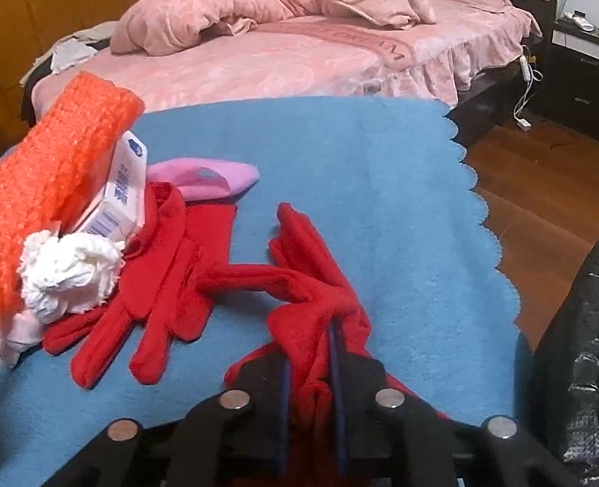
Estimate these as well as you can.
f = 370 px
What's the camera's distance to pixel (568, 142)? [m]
1.205 metres from the camera.
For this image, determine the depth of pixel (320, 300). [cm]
That's 11.5 centimetres.
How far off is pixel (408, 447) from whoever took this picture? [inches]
Roughly 2.4 inches.
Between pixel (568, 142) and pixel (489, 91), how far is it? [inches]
Roughly 20.1 inches.
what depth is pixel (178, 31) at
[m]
Roughly 0.790 metres from the viewpoint.
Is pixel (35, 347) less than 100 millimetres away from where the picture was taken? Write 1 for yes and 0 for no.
0
